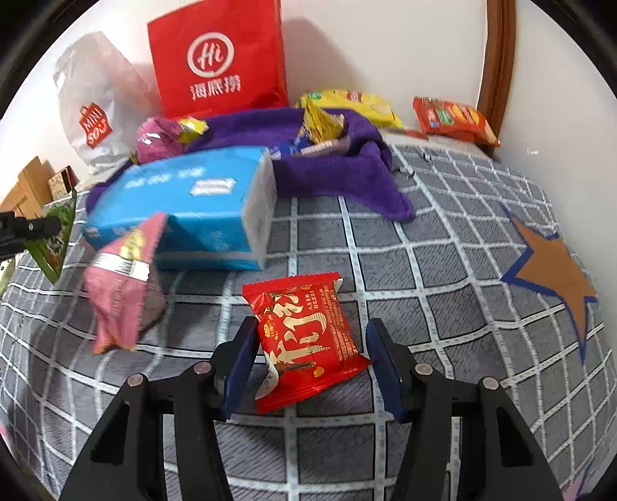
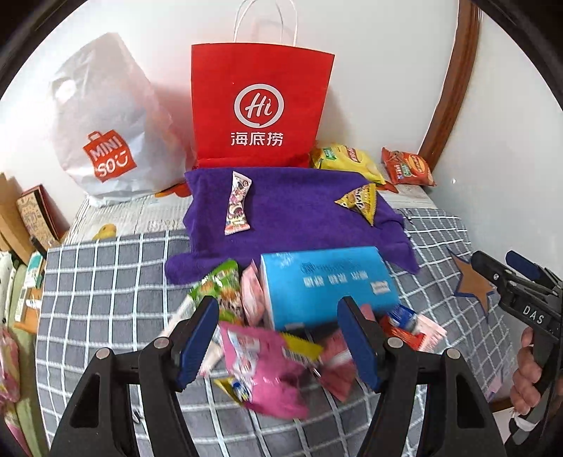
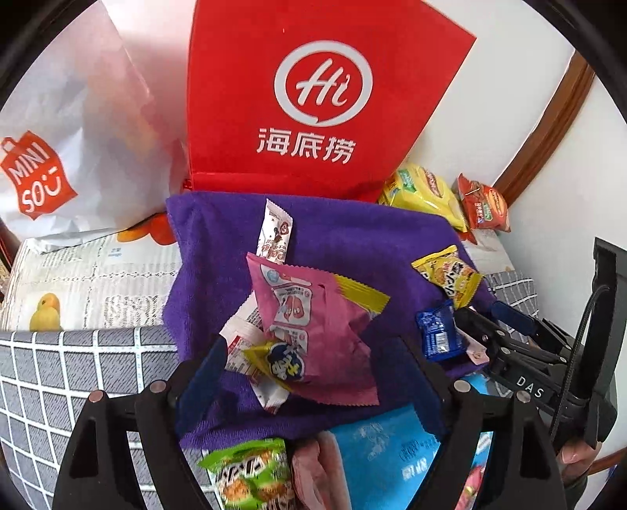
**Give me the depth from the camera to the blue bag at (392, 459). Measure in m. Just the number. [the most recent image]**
0.111

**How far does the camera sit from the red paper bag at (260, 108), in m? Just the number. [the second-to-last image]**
0.316

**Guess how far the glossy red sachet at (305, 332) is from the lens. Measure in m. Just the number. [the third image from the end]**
0.099

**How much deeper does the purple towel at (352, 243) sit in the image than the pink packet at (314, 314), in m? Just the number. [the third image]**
0.139

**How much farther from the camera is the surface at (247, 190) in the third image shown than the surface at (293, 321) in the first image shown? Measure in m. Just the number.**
0.134

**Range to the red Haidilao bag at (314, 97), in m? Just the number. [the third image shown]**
0.166

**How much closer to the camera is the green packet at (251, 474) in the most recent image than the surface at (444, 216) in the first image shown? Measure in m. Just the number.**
0.080

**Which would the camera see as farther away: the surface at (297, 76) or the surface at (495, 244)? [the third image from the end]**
surface at (297, 76)

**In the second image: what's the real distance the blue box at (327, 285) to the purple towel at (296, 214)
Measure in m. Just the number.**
0.174

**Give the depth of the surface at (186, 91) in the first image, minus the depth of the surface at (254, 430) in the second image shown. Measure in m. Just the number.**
0.133

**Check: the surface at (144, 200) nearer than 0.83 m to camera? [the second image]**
yes

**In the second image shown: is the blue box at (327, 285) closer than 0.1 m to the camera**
no

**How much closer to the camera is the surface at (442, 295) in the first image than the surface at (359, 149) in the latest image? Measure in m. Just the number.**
0.078

